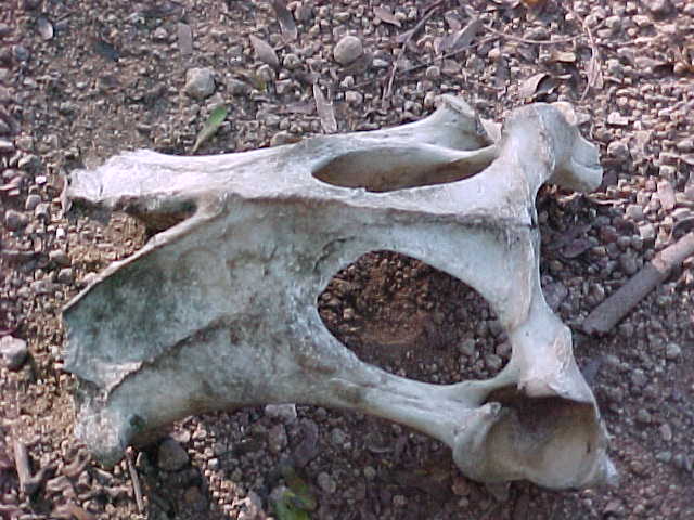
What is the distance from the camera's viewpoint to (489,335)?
258 centimetres

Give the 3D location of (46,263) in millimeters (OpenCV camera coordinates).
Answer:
(-759, 10, 2711)

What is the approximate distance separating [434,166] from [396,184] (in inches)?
4.2

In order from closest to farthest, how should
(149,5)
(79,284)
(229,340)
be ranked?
(229,340), (79,284), (149,5)

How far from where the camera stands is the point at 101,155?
9.47ft

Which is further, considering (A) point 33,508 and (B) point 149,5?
(B) point 149,5

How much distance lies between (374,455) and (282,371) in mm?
459

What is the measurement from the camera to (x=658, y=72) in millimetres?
3053

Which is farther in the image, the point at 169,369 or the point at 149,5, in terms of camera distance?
the point at 149,5

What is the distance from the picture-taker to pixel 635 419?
2504 millimetres

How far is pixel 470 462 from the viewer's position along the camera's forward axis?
6.95 ft

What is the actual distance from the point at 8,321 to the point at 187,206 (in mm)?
761

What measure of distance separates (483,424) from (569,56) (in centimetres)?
141

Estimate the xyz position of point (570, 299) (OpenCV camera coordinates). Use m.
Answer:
(0.55, 0.10, 2.65)

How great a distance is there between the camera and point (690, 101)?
2979mm

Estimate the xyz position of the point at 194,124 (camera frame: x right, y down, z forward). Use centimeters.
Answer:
(-42, -37, 293)

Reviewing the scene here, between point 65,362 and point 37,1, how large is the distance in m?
1.40

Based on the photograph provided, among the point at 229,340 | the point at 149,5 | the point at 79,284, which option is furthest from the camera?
the point at 149,5

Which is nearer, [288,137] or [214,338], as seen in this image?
[214,338]

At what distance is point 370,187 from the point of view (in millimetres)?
2477

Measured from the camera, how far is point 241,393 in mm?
2148

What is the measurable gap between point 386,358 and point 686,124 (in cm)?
111

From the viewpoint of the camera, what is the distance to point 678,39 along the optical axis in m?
3.11
